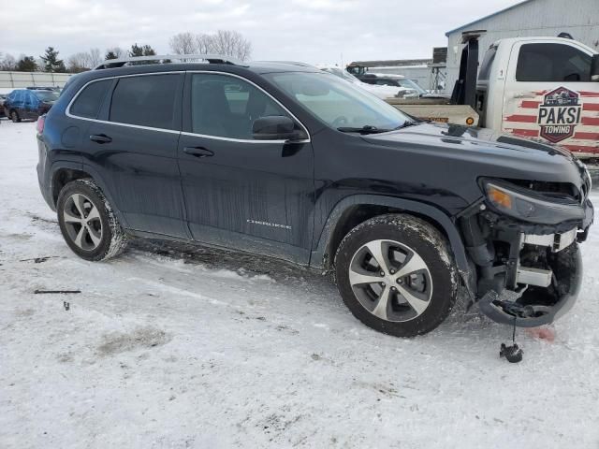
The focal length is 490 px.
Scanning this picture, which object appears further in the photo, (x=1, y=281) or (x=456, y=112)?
(x=456, y=112)

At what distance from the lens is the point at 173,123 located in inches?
146

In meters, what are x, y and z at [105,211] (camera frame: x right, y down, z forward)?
(-1.68, -0.11, 4.20)

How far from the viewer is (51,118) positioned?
4.45 meters

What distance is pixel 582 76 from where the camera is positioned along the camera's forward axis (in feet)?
22.8

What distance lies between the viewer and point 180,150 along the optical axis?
3.63 metres

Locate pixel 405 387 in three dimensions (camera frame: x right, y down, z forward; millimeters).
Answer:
(564, 867, 2578)

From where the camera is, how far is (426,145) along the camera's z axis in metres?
2.93

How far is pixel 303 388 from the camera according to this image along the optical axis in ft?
8.43

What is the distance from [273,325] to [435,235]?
3.96 ft

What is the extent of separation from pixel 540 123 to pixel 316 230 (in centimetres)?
542

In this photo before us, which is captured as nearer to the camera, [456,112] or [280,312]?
[280,312]

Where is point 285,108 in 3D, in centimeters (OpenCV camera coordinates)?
(-9, -78, 328)

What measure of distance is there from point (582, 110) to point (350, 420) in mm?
6509

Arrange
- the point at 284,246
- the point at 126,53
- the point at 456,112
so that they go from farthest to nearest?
the point at 126,53, the point at 456,112, the point at 284,246

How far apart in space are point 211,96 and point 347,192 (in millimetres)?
1355

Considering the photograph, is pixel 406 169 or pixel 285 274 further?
pixel 285 274

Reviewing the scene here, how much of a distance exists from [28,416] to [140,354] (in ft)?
2.18

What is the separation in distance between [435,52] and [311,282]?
95.6ft

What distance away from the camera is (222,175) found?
346 centimetres

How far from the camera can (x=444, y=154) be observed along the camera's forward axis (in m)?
2.79

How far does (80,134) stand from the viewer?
4.21m

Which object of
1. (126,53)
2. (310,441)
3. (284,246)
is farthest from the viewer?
(126,53)
